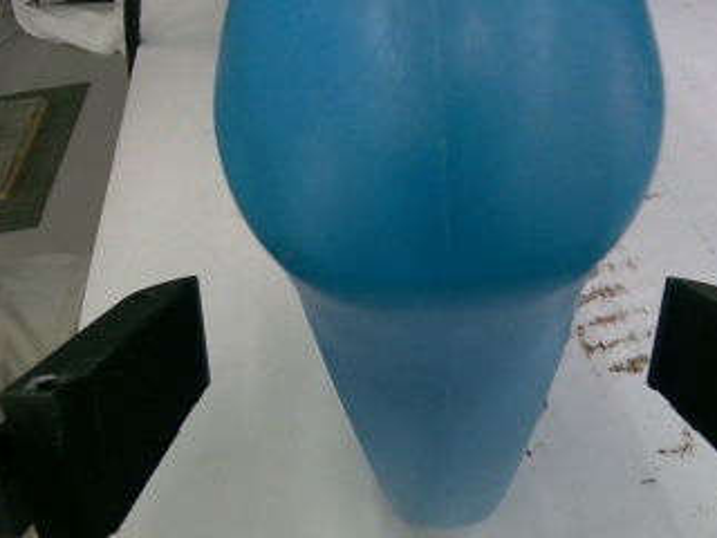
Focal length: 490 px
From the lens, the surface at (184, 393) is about 9 centimeters away.
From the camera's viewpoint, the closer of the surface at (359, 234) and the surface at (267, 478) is the surface at (359, 234).
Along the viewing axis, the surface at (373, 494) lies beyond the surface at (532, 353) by 12 centimeters.
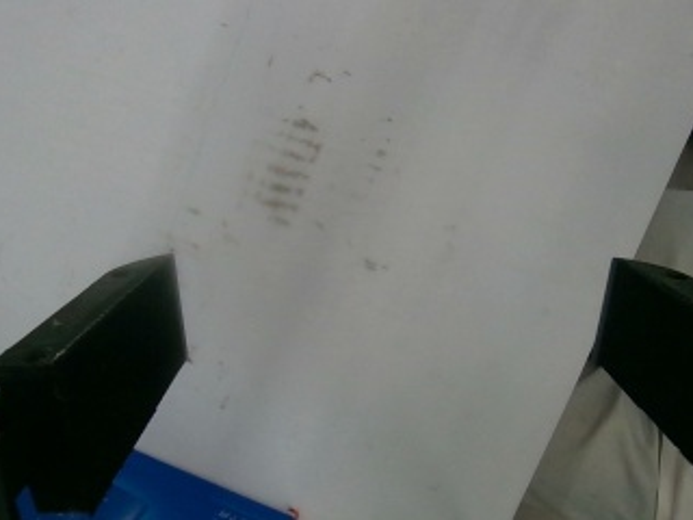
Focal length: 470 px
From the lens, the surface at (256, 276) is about 32 centimeters away.
